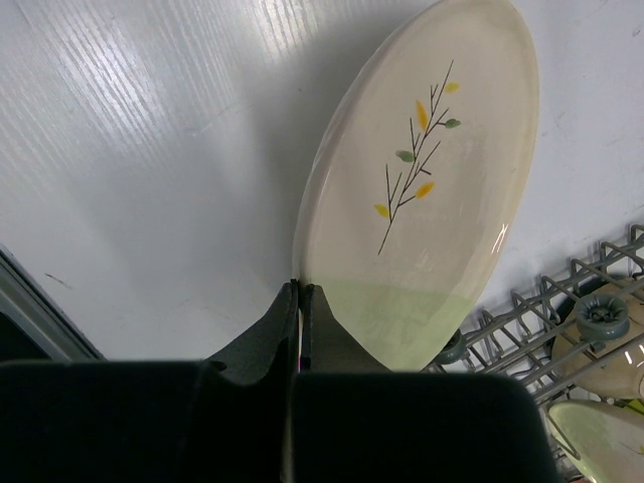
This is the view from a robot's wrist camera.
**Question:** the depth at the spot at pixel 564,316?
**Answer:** 35.7 cm

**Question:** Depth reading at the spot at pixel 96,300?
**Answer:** 24.9 cm

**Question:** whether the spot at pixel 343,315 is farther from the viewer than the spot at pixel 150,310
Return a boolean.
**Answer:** false

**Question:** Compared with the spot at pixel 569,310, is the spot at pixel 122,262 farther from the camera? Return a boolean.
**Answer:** false

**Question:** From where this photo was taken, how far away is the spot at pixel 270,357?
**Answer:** 8.0 cm

